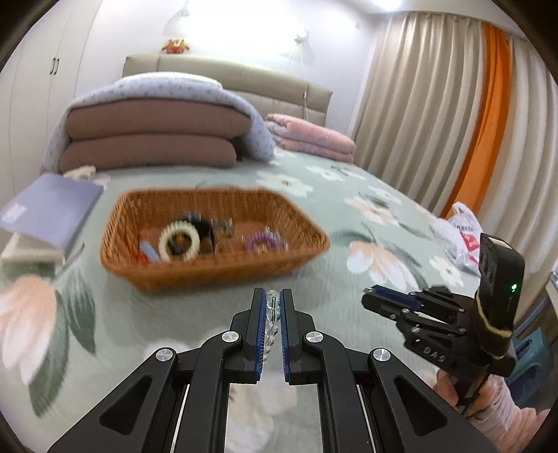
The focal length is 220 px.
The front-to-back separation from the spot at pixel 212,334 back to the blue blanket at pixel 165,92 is 265 mm.
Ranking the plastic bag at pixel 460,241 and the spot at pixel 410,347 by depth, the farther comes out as the plastic bag at pixel 460,241.
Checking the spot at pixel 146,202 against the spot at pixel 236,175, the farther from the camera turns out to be the spot at pixel 236,175.
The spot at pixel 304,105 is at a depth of 1702 mm.
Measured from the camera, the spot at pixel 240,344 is 77 mm away.
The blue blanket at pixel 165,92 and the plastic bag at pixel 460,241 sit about 1064 mm from each other.
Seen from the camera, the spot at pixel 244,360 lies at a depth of 72 mm.
